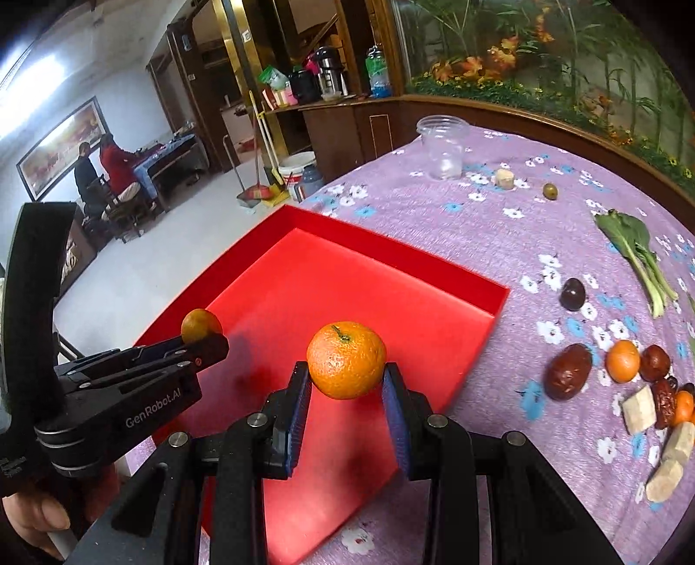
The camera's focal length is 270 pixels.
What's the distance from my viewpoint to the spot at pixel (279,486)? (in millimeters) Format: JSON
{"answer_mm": 134}
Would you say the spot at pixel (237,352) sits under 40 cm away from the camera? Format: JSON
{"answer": true}
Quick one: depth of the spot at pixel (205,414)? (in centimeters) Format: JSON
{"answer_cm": 17.5}
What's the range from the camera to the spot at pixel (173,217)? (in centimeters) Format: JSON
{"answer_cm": 254.4}
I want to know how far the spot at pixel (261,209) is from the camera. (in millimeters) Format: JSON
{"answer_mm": 2041}
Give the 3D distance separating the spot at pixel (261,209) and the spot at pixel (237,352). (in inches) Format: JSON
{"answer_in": 82.0}
